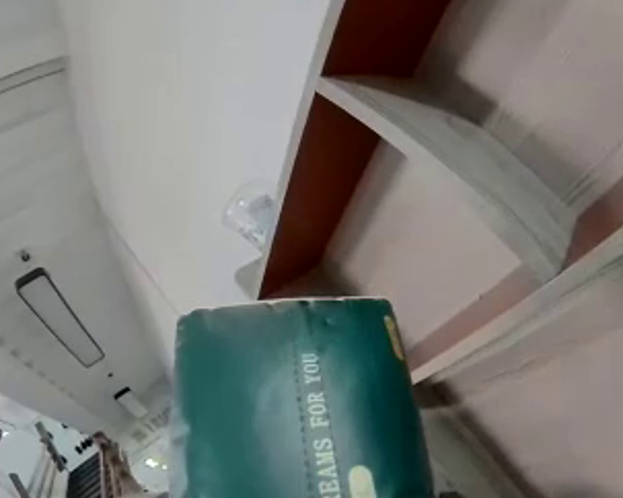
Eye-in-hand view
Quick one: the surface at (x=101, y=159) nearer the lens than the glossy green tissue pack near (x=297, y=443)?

nope

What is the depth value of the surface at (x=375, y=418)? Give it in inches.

3.1in

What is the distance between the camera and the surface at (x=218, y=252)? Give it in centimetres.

78.6cm

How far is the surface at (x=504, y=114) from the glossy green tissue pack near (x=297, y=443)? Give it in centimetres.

30.6cm

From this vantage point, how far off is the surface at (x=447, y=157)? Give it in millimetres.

195mm

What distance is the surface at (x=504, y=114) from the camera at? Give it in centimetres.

25.6cm

